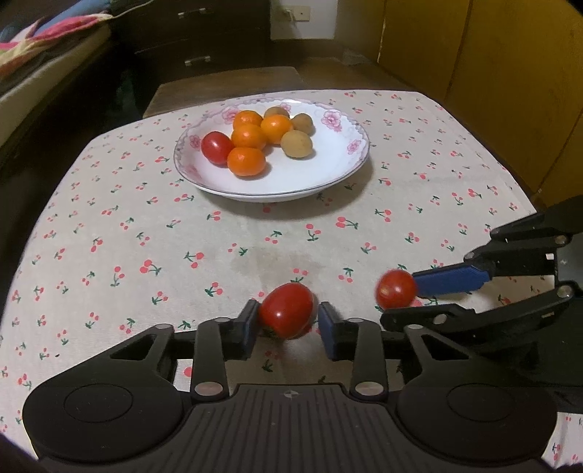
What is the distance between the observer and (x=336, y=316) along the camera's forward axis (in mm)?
130

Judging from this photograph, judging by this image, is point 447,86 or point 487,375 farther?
point 447,86

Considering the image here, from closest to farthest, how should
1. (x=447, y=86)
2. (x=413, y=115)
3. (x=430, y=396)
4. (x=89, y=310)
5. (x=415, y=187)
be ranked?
(x=430, y=396) → (x=89, y=310) → (x=415, y=187) → (x=413, y=115) → (x=447, y=86)

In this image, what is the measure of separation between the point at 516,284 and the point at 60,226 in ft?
1.509

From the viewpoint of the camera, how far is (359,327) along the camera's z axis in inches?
4.15

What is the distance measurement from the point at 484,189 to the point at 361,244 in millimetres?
187

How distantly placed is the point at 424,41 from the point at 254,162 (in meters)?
0.890

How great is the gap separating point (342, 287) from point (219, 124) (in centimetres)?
22.6

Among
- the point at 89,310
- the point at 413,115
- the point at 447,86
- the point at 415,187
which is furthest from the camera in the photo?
the point at 447,86

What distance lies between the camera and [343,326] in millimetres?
113

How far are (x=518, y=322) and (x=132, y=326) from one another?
0.221 metres

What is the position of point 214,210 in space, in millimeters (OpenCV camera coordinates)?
(-66, -31, 227)

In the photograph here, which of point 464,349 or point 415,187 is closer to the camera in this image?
point 464,349

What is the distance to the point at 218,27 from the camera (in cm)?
70.1

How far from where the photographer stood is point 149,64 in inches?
28.42

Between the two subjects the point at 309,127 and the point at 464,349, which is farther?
the point at 309,127

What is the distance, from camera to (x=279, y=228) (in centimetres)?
21.8

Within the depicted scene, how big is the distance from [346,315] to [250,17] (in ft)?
3.369

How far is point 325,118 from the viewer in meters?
0.286

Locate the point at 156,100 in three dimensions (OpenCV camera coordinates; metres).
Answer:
(-0.241, -0.259, 0.392)

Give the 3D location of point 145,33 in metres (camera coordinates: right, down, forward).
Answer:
(-0.505, -0.735, 0.617)

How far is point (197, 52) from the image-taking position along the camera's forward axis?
29.72 inches
